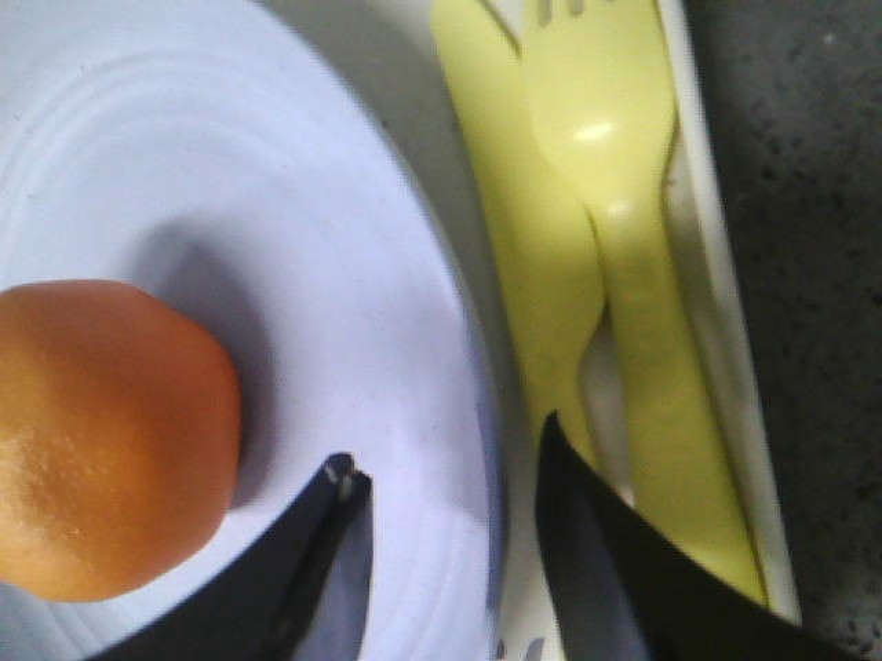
Where is the plate located at 188,157 vertically in the frame compared to the orange located at 120,413, up or down? -> up
to line up with the plate located at 188,157, should the gripper go left or right? -> left
is the robot's hand on the left or right of the orange located at 120,413 in this shot? -> right
Does 20 centimetres of forward motion undershoot the plate located at 188,157, in terms of where the gripper's fingertips end up? -> no
